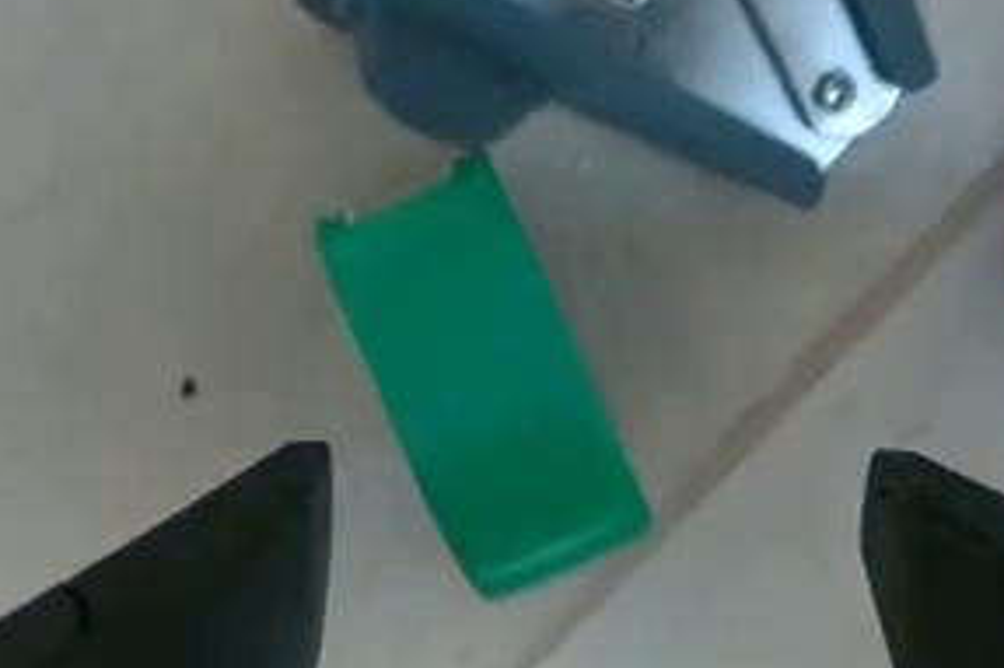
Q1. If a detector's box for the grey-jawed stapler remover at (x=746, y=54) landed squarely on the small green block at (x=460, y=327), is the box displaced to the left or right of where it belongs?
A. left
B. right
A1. A

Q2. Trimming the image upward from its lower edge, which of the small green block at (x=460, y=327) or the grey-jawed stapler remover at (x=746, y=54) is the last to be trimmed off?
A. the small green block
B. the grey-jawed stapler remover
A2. B

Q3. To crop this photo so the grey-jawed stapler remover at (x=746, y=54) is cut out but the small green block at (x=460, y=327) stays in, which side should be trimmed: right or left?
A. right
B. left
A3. A

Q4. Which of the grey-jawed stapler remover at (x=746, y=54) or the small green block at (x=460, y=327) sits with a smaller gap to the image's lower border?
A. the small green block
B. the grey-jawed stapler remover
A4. A

